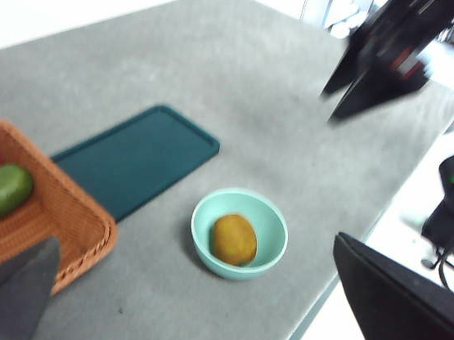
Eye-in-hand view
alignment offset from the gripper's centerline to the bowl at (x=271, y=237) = Right: 9.3 cm, down: 19.7 cm
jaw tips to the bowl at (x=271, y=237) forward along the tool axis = 31.1 cm
